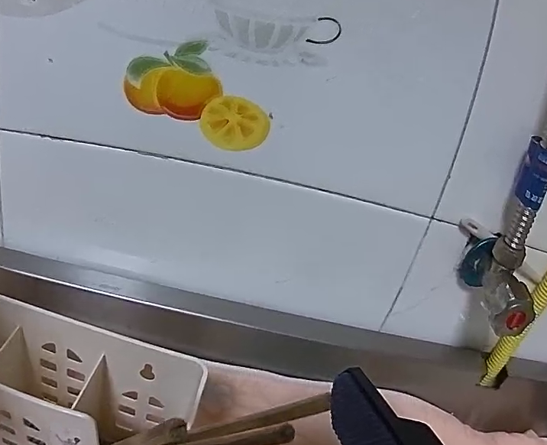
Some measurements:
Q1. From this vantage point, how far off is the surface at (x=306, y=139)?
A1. 308 millimetres

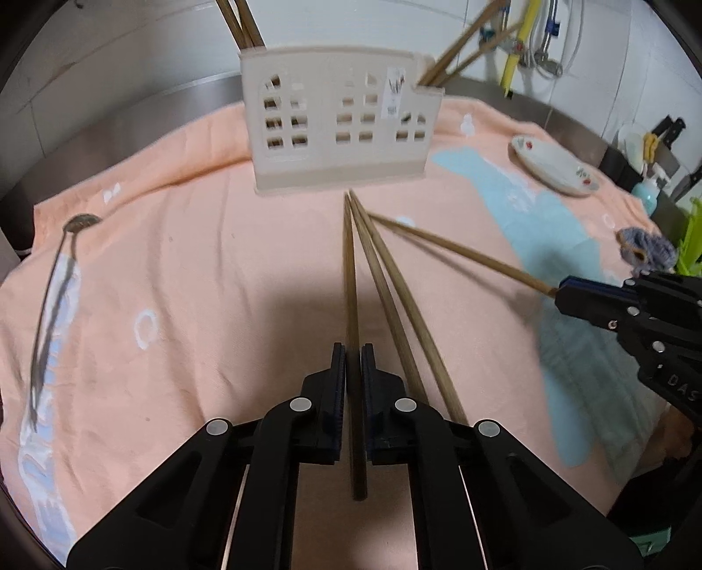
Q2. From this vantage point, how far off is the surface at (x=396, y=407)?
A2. 76 millimetres

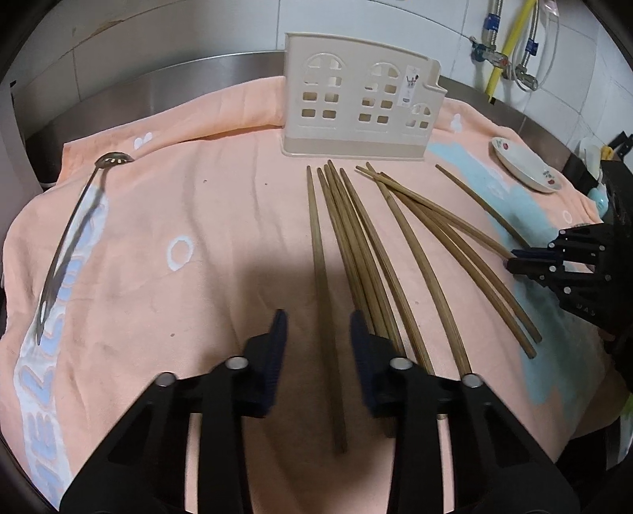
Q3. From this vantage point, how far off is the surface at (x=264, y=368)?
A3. 75 millimetres

